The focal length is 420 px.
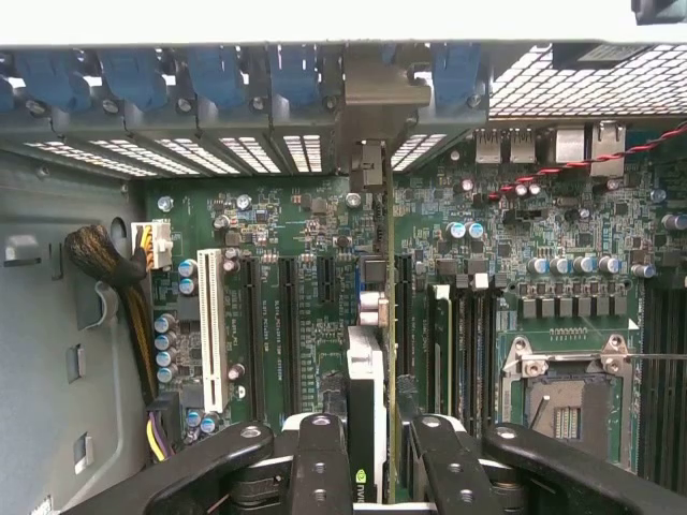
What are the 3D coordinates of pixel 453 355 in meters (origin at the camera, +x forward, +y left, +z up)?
(0.234, -0.062, -0.051)

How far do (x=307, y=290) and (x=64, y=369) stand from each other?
0.379 feet

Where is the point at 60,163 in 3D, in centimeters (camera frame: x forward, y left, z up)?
(16.3, 11.0, 3.9)

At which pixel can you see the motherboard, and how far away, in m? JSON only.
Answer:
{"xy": [289, 214], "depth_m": 0.228}

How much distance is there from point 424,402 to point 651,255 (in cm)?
15.3

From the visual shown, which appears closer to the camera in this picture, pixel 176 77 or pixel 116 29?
pixel 116 29

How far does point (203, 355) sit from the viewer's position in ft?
0.72

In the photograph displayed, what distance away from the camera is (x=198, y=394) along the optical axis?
230mm

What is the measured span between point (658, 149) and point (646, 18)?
0.18 metres

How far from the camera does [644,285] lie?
23.8cm

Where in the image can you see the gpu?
[367,376]

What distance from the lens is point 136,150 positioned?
0.488 feet

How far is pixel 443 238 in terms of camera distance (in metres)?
0.23

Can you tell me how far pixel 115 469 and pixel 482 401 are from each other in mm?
192

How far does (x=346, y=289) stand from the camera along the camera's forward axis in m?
0.23

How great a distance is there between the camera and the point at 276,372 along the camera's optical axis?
0.23m

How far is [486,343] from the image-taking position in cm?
23.4

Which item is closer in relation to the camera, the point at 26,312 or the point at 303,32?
the point at 303,32

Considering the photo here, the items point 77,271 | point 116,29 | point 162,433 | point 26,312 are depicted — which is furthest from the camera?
point 162,433
